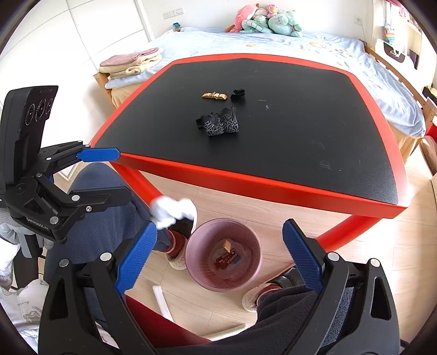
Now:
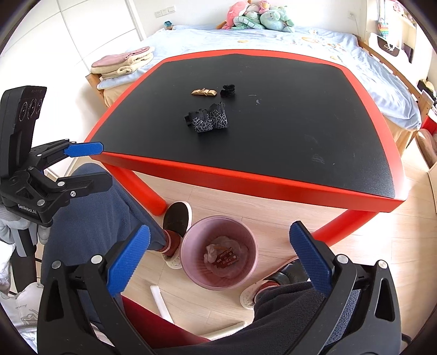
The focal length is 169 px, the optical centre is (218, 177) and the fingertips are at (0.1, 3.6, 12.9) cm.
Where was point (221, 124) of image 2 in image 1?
[232, 128]
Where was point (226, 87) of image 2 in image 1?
[237, 92]
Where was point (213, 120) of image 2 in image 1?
[224, 124]
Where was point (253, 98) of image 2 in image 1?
[263, 103]
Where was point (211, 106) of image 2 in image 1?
[223, 110]
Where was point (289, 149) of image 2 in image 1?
[296, 155]
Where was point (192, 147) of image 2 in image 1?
[203, 150]
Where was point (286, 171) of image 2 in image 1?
[294, 177]
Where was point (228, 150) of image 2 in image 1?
[238, 154]
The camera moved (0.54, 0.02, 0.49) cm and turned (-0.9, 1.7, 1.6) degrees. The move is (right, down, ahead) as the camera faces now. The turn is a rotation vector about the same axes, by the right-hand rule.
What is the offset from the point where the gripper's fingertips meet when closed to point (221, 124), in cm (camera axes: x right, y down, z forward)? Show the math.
Match in image 1: (232, 128)
Lens distortion: small
Corrected for the turn = (232, 128) rotated by (0.9, -1.7, -1.6) degrees = (226, 125)
Disparity in x = 226 - 221 = 5 px, too small to triangulate
Estimated depth ≈ 24.8 cm
Right of the camera ≈ 0.5 cm
Down from the camera ≈ -8.0 cm
Offset = (right, down, depth) - fingertips = (0.5, -8.0, 24.8) - (0.1, 3.6, 12.9) = (0.4, -11.6, 11.9) cm
Would the fingertips close on that exact spot? no
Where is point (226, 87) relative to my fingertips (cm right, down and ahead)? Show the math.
Match in image 1: (237, 92)
Lens distortion: too large to triangulate
Estimated depth ≈ 29.6 cm
Right of the camera ≈ 1.7 cm
Down from the camera ≈ -17.4 cm
Offset = (right, down, depth) - fingertips = (1.7, -17.4, 29.6) - (0.1, 3.6, 12.9) = (1.6, -21.0, 16.7) cm
Would the fingertips close on that exact spot? no
